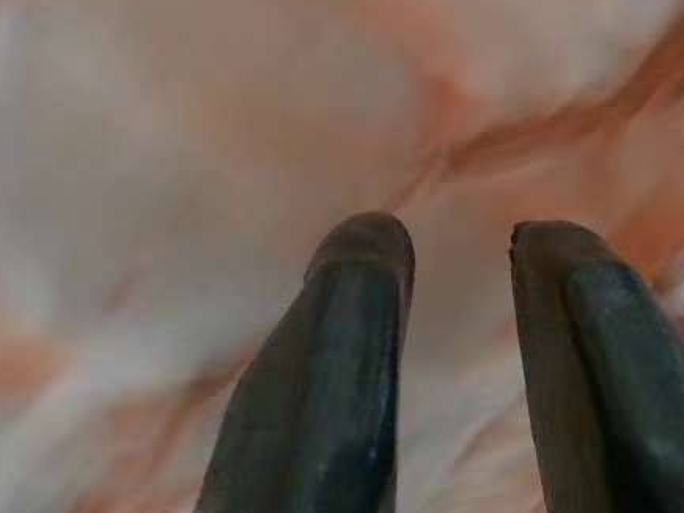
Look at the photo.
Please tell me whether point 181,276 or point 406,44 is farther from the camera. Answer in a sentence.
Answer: Of point 181,276 and point 406,44, the one sitting further away is point 181,276.
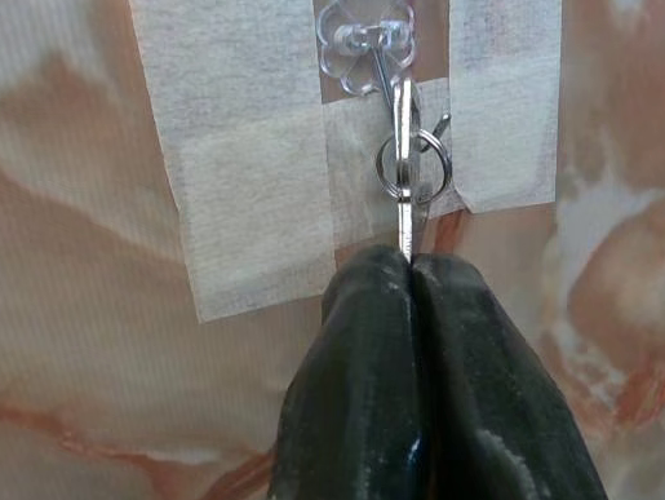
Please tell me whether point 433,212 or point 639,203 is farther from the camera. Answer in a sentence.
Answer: Of point 433,212 and point 639,203, the one sitting further away is point 639,203.
